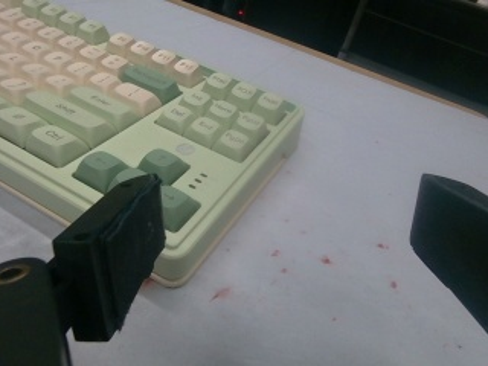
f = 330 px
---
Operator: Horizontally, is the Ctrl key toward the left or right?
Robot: left
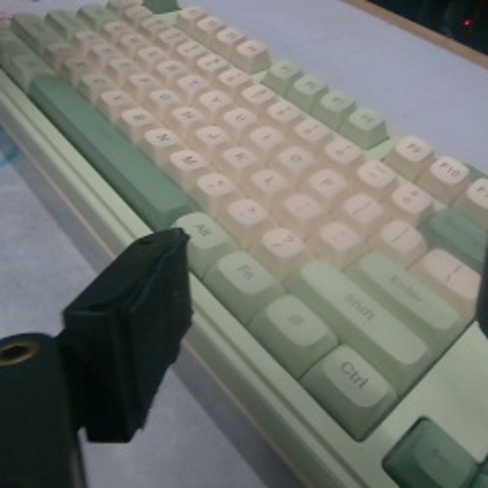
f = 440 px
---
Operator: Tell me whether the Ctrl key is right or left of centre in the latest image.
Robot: right
